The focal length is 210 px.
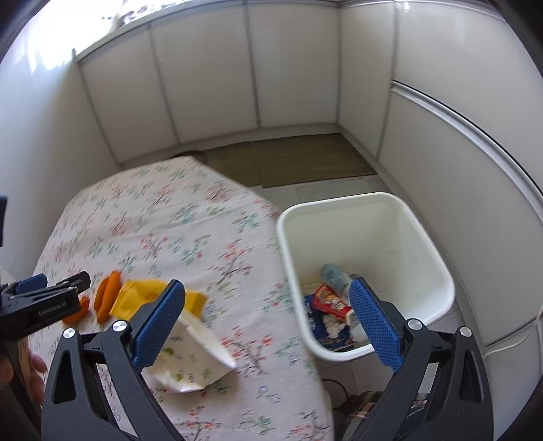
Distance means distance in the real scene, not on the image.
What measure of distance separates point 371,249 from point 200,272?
32.7 cm

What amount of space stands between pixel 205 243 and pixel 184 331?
0.145 m

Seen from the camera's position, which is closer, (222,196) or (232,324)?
(232,324)

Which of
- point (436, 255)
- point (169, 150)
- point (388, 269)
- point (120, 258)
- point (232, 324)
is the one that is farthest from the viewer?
point (169, 150)

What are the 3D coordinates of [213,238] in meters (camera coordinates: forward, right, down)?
(0.288, -0.076, 0.020)

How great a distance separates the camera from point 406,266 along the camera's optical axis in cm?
29.7

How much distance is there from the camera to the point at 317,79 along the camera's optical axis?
76.7 cm

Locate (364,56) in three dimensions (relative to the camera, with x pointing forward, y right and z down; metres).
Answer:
(0.520, 0.359, -0.617)

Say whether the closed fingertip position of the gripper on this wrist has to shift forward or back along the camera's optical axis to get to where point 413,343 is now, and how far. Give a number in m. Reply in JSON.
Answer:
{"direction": "back", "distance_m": 0.078}

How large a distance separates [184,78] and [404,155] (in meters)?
0.892

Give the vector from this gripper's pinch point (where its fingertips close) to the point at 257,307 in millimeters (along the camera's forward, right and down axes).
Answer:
(87, -12, 54)

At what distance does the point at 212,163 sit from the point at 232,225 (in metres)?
0.689

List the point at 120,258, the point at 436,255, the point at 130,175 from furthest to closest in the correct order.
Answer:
the point at 130,175 > the point at 120,258 > the point at 436,255

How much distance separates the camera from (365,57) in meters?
0.520

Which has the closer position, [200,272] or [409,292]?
[200,272]

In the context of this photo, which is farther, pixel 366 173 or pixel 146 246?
pixel 366 173

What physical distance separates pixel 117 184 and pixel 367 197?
1.739 ft

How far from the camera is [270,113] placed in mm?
884

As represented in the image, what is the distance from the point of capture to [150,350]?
6.2cm

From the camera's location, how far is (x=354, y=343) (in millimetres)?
373

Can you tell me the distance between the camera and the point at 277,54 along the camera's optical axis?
0.663 m

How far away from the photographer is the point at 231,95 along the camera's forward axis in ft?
2.583

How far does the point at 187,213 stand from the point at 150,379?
0.839 feet

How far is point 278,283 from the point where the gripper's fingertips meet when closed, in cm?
10.9

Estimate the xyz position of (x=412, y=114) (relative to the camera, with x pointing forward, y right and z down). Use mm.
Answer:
(427, 412, -314)

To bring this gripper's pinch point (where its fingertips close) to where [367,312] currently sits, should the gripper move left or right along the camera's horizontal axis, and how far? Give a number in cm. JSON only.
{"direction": "right", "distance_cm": 4.6}

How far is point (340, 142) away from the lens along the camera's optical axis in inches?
37.55
